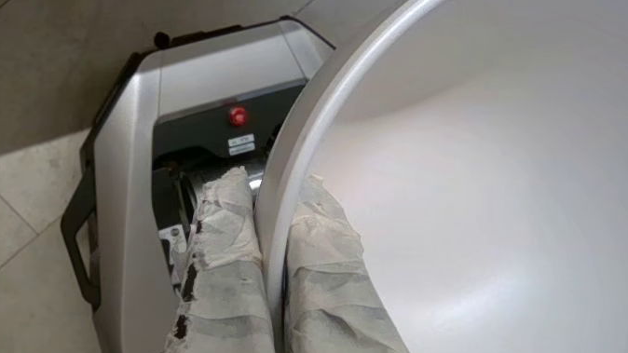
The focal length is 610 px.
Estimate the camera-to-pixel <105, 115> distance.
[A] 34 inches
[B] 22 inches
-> [A]
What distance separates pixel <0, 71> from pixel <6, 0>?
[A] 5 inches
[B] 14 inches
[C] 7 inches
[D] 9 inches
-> [A]
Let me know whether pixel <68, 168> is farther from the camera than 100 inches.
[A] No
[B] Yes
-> [A]
